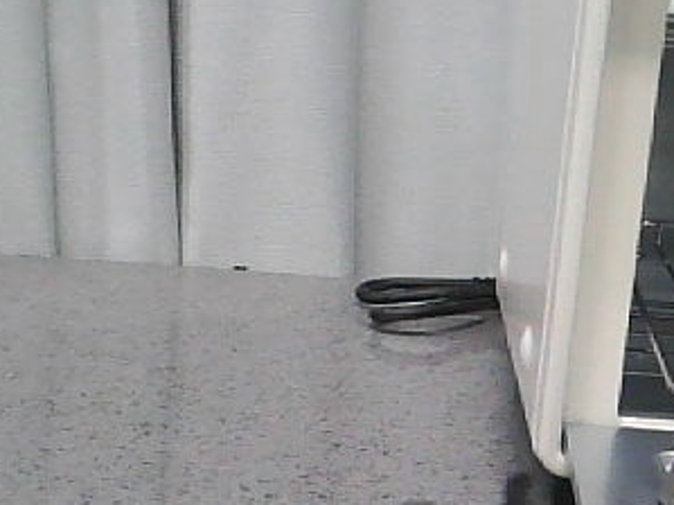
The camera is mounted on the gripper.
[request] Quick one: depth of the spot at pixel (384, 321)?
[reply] It's 23.4 in away.
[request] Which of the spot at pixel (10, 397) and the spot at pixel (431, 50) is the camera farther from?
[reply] The spot at pixel (431, 50), I'd say.
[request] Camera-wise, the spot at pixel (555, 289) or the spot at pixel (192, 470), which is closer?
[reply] The spot at pixel (555, 289) is the nearer one.
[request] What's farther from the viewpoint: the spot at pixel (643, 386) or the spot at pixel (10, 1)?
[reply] The spot at pixel (10, 1).
